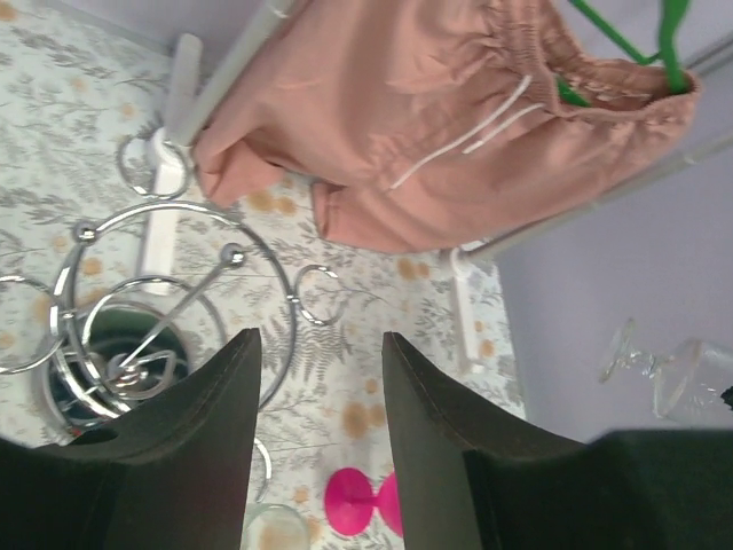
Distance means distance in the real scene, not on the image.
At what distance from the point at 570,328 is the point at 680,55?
46.4 cm

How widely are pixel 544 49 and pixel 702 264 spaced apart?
19.74 inches

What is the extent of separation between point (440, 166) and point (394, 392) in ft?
1.729

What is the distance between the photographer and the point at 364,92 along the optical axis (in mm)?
485

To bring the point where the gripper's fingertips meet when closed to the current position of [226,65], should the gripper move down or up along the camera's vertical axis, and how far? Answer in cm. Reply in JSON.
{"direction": "up", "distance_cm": 22.1}

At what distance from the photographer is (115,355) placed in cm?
44.6

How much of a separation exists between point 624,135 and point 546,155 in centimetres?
7.9

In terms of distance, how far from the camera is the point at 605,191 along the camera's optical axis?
2.119 ft

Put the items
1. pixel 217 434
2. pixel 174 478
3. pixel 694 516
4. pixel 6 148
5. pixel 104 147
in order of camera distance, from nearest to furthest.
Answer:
1. pixel 694 516
2. pixel 174 478
3. pixel 217 434
4. pixel 6 148
5. pixel 104 147

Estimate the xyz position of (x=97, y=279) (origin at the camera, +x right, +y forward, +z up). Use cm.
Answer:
(-27.6, 48.4, -0.4)

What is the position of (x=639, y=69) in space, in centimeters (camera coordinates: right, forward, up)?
(26.2, 49.1, 19.8)

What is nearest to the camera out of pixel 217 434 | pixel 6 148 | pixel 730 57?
pixel 217 434

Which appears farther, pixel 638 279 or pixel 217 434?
pixel 638 279

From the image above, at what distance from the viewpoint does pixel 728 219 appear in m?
0.752

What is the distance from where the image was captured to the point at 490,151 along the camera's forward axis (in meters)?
0.579

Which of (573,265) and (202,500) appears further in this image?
(573,265)

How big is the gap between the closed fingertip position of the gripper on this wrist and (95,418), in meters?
0.373

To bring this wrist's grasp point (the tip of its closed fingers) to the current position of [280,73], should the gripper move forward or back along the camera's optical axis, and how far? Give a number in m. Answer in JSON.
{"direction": "forward", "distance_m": 0.290}

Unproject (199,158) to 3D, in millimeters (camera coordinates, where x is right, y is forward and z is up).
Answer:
(-194, 559, 135)

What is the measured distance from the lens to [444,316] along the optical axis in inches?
31.97

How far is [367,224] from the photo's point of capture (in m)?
0.719

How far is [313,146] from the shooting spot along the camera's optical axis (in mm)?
544

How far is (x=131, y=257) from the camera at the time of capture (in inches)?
20.24

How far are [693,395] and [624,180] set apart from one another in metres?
0.355

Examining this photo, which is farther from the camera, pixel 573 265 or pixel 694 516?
pixel 573 265

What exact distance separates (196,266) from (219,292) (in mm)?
40

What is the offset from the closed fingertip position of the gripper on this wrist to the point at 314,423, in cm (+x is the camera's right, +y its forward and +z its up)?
(-5.1, 44.1, -15.9)
